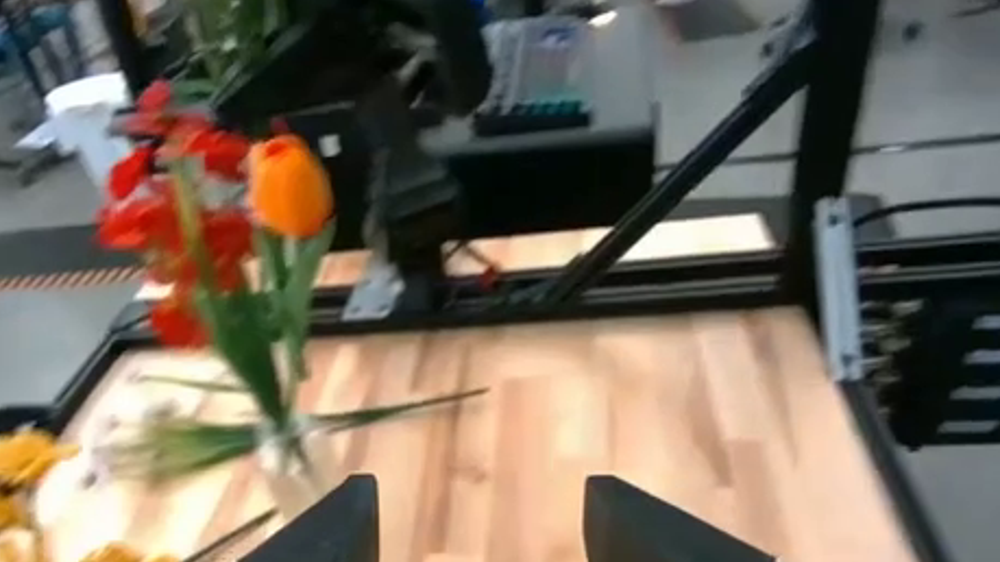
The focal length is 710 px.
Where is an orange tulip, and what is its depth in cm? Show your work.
Location: (288, 190)
Opposite edges: (289, 136), (289, 236)
Span in the image = 236 − 136 = 100 px
Physical span ≈ 4.3 cm
Depth = focal length × physical span ÷ span in the image = 710 × 4.3 ÷ 100 = 30.5 cm
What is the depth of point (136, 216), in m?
0.341
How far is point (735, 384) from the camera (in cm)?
58.7
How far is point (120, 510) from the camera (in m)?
0.609
